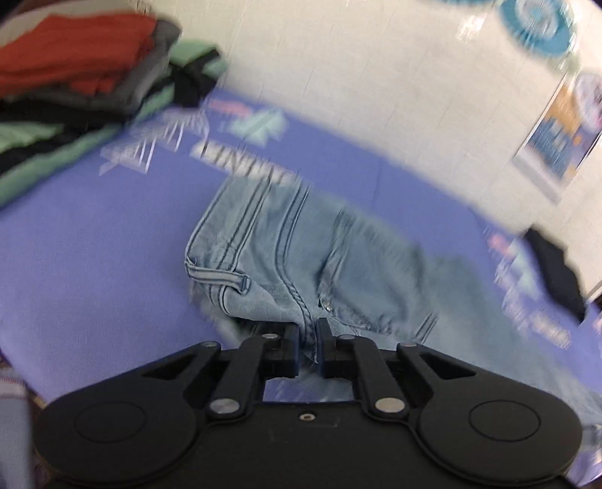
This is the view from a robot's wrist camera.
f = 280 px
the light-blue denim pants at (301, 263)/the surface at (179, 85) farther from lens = the surface at (179, 85)
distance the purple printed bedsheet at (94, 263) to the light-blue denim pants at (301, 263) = 17.2 centimetres
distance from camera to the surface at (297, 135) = 45.0 centimetres
